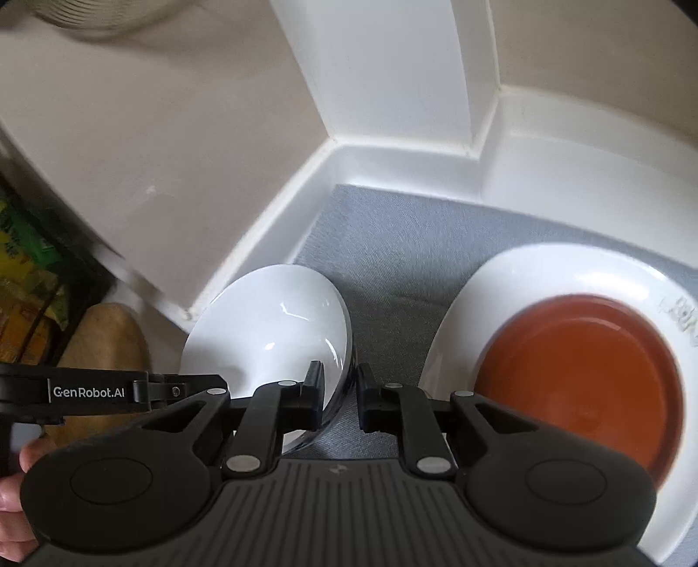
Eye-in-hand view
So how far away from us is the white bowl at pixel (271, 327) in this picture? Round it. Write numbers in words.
eight inches

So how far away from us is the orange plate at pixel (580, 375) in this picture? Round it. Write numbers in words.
six inches

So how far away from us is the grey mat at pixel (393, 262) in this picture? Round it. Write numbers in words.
ten inches

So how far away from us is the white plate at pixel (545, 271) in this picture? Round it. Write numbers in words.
seven inches

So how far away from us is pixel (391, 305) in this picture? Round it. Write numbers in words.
nine inches

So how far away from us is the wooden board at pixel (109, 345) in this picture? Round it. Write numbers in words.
twelve inches

